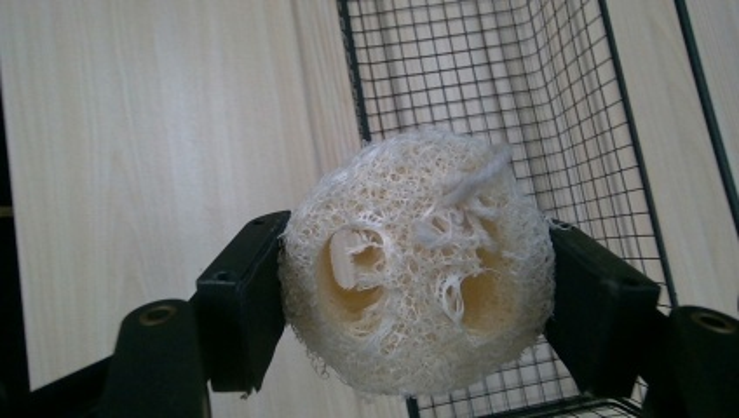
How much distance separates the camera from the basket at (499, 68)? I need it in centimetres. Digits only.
28.5
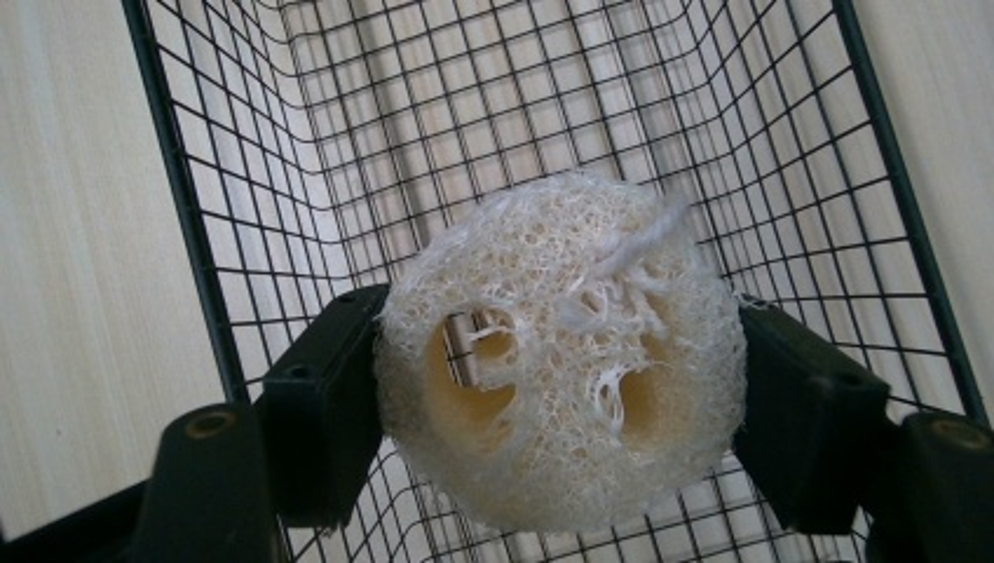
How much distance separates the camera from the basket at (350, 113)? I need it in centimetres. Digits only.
18.9
